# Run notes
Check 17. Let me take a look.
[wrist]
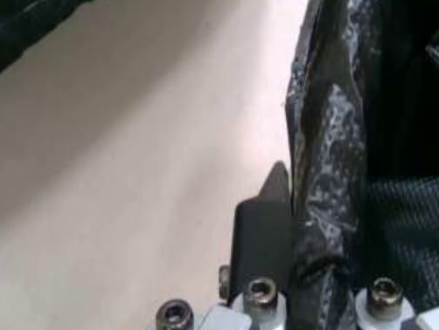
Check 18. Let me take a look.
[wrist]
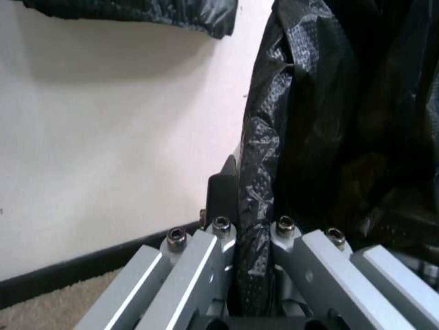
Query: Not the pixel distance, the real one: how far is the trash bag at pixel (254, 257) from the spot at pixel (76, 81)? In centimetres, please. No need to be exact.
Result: ~35 centimeters
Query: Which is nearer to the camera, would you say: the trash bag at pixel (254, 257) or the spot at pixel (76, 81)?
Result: the trash bag at pixel (254, 257)
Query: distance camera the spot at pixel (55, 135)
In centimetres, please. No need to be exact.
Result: ~35 centimeters
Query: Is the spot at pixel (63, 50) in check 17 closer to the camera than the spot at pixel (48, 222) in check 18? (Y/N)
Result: Y
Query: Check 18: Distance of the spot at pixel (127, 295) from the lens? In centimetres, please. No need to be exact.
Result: ~7 centimeters
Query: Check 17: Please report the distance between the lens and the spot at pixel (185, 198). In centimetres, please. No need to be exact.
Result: ~38 centimeters
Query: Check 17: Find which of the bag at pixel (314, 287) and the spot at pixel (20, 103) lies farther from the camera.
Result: the spot at pixel (20, 103)
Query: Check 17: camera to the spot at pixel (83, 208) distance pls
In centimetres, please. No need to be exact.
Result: ~32 centimeters
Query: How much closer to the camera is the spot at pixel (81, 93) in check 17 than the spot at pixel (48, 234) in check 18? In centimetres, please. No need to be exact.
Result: 11 centimeters
